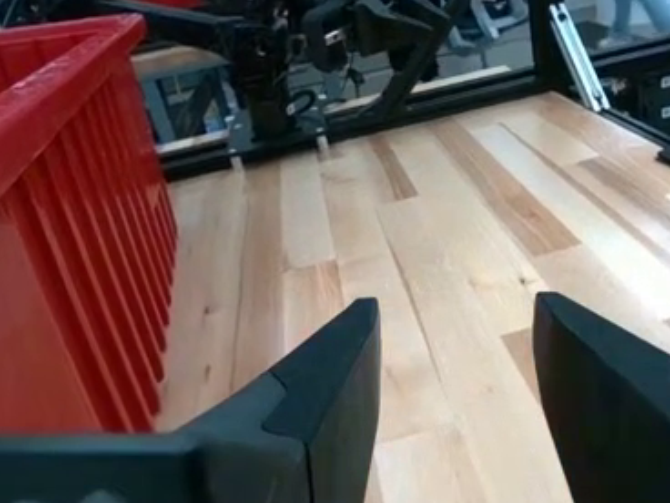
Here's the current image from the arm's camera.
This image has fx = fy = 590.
The TCP must translate sideways to align with the bin at pixel <0, 232>, by 144 mm left.
Looking down the gripper's axis, the fingertips are behind the bin at pixel <0, 232> by 81 mm.
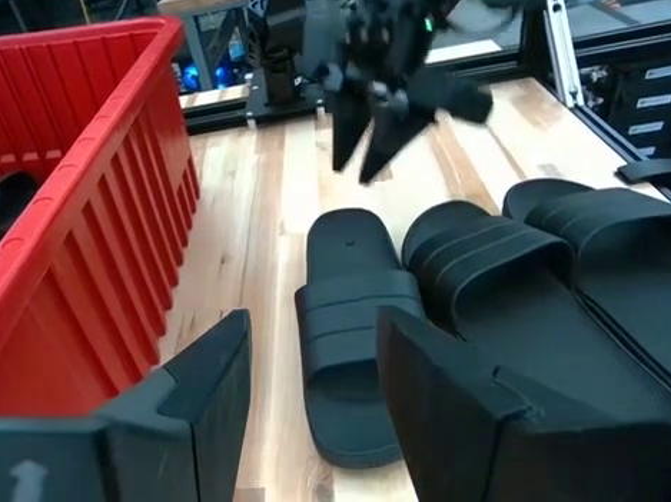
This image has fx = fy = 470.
The TCP must translate sideways to align with the bin at pixel <12, 328>, by 112 mm left.
Looking down the gripper's axis, the fingertips are behind the bin at pixel <12, 328> by 60 mm.
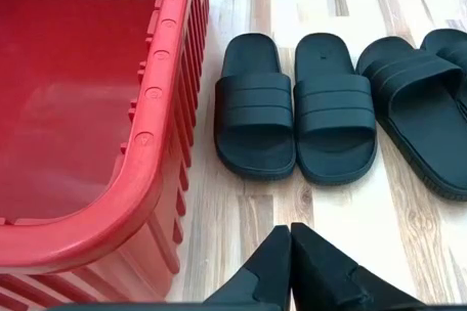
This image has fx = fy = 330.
The TCP must translate sideways to align with the bin at pixel <58, 200>, by 235 mm left.
Looking down the gripper's axis, the fingertips are behind the bin at pixel <58, 200> by 236 mm.
